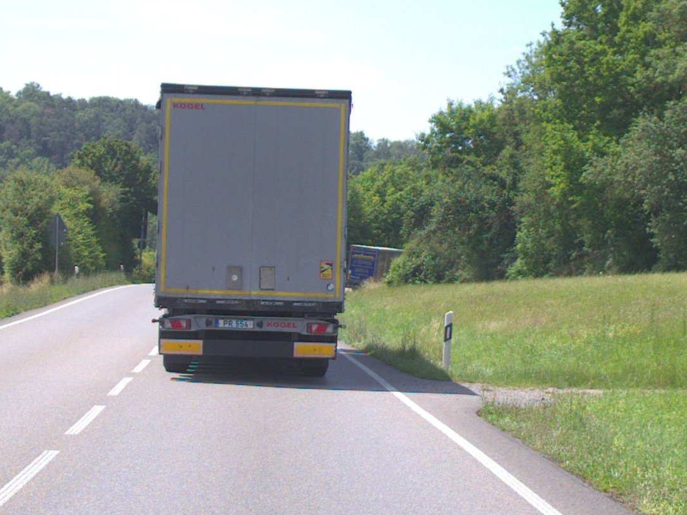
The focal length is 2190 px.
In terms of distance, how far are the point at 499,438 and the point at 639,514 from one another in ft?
20.9

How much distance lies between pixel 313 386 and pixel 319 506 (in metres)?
14.8

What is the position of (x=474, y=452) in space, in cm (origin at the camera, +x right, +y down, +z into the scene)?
(113, 168, 1886)

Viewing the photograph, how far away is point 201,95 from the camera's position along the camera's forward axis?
28.5 metres

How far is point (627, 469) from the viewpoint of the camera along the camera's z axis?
16859 millimetres

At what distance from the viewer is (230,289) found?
93.8 ft

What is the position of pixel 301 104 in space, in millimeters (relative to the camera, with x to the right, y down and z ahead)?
(-591, -2125, 30605)

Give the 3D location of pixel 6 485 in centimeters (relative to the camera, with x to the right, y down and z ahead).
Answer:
(-234, 158, 1511)

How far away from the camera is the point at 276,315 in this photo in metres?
32.0

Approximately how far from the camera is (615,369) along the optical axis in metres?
32.2

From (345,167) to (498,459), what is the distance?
35.0 ft

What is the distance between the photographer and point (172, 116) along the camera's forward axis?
92.3 feet

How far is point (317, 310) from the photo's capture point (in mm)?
28618

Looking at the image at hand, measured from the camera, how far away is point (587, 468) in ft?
57.4

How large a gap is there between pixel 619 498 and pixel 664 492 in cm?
32

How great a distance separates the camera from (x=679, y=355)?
33.1 metres
